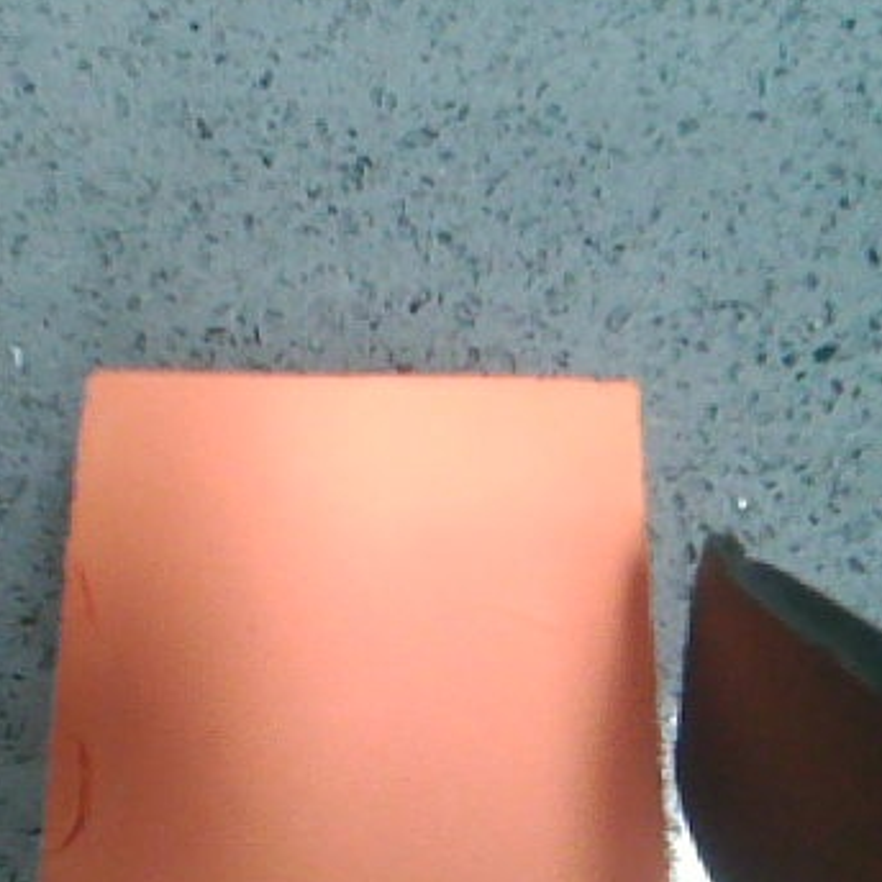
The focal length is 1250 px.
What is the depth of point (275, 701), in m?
0.127
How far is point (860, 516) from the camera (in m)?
0.188
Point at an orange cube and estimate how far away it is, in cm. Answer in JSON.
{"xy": [355, 737], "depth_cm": 12.5}
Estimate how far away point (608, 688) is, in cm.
12.5
